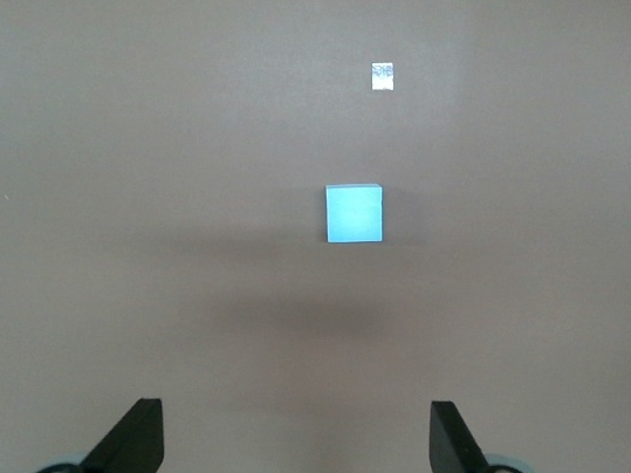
- lens-to-point (x=525, y=52) distance: 52 centimetres
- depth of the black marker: not in frame
- camera range to point (x=326, y=448): 62 centimetres
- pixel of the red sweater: red sweater not visible
- pixel of the blue block: (x=355, y=213)
